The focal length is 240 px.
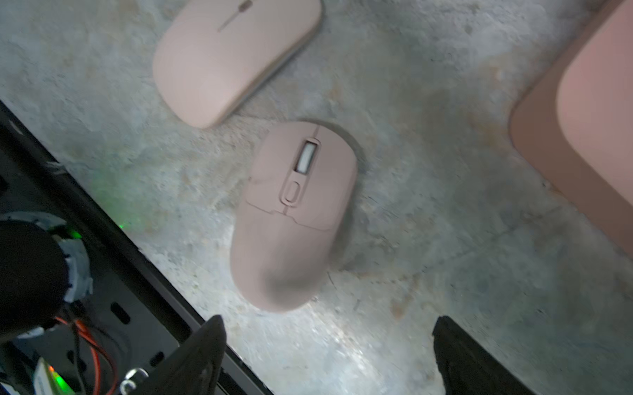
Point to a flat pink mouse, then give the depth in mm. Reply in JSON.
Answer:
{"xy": [236, 50], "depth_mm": 136}

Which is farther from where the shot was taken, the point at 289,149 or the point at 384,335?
the point at 384,335

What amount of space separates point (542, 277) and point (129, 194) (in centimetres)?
27.8

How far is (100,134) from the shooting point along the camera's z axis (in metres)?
0.165

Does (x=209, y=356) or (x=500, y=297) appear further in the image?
(x=500, y=297)

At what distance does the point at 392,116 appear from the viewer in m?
0.154

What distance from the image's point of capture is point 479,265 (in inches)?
5.92

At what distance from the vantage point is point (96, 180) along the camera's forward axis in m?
0.166

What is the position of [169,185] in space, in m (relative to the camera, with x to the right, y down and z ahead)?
(-0.098, -0.008, 0.163)

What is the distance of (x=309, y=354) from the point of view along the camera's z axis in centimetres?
15.7

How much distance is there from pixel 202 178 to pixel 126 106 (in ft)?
0.227

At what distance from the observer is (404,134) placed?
0.153 m

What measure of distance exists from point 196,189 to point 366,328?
0.142m

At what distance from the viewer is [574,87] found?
0.110 m

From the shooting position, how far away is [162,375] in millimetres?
68

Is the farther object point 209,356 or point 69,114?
point 69,114

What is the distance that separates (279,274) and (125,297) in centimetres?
10.6

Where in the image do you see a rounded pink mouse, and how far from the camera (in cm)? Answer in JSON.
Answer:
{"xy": [294, 214], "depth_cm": 12.4}

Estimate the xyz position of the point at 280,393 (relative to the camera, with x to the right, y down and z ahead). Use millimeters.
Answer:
(-24, 122, 159)
